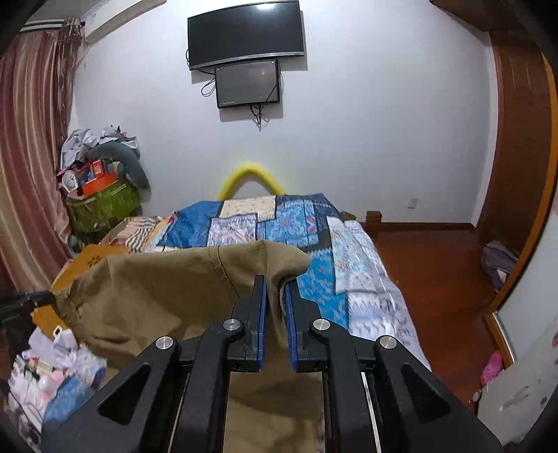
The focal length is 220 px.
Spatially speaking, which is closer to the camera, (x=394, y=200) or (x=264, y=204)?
(x=264, y=204)

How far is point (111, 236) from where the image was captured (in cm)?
89.5

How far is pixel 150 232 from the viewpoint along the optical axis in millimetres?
933

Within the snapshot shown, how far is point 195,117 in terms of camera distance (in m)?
1.263

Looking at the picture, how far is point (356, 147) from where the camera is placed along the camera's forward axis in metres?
1.300

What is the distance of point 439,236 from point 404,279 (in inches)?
29.49

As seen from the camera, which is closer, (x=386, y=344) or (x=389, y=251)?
(x=386, y=344)

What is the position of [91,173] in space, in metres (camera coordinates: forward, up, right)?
(1.143, 0.438, -1.360)

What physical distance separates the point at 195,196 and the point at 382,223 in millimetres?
1507

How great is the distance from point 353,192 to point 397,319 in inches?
48.03

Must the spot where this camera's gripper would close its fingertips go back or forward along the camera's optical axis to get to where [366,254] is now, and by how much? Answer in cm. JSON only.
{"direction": "forward", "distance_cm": 45.3}

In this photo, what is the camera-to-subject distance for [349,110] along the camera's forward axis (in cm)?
116.9

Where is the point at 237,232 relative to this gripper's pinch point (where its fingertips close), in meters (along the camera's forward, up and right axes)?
(0.587, 0.034, -0.120)

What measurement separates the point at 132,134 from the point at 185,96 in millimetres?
567

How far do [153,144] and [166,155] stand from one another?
154 millimetres

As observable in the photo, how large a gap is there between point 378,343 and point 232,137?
4.822 ft

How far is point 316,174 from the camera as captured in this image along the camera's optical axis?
1435 mm

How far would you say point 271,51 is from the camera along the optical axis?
37.26 inches

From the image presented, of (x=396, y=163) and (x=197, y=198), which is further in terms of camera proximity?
(x=197, y=198)

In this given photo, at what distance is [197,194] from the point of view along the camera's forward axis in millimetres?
1580

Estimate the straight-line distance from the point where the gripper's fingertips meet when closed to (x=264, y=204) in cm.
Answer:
66.4

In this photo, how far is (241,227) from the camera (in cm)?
72.4

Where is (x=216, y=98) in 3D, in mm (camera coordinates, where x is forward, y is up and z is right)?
(1188, 878, -374)

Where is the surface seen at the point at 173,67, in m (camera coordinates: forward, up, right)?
(1.054, 1.137, -0.688)

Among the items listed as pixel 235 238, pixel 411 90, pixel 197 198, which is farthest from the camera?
pixel 197 198

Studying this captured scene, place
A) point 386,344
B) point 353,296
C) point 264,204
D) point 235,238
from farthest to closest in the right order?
1. point 264,204
2. point 235,238
3. point 353,296
4. point 386,344

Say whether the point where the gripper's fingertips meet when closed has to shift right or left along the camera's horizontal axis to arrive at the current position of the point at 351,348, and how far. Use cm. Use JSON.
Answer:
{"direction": "right", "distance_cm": 2.6}
